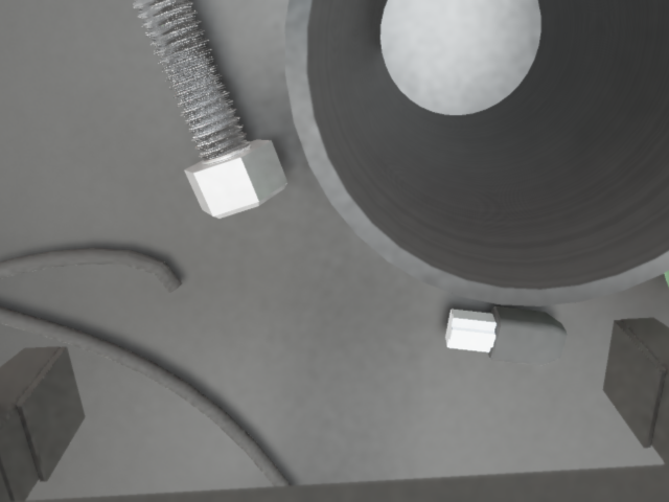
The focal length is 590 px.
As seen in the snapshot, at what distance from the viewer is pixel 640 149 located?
0.109 m

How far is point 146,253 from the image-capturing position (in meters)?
0.207

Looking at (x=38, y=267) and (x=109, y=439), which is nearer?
(x=38, y=267)

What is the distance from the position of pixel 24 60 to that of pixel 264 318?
0.112 m

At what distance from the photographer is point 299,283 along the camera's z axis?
20.7 centimetres

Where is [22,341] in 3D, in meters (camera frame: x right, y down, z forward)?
(-0.116, 0.034, 0.224)

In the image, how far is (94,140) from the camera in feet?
0.631

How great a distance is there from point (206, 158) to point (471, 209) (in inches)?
3.57

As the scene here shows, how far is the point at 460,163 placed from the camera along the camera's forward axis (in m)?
0.141

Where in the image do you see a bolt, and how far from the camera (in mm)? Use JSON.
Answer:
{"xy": [218, 134], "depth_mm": 170}

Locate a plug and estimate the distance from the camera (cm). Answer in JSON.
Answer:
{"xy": [508, 335], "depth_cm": 19.5}

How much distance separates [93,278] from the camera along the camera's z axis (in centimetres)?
21.2

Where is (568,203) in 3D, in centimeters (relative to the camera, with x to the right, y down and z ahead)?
(4.6, -0.9, 11.3)

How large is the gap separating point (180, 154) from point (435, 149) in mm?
89

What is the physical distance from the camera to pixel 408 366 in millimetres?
218

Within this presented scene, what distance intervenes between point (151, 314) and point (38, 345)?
4.7cm

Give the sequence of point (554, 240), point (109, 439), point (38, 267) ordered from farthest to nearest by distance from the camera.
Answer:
point (109, 439) → point (38, 267) → point (554, 240)

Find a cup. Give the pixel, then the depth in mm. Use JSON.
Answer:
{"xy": [544, 132], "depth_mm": 142}

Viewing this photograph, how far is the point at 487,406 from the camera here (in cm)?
22.2

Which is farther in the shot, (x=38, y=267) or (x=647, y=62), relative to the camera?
(x=38, y=267)
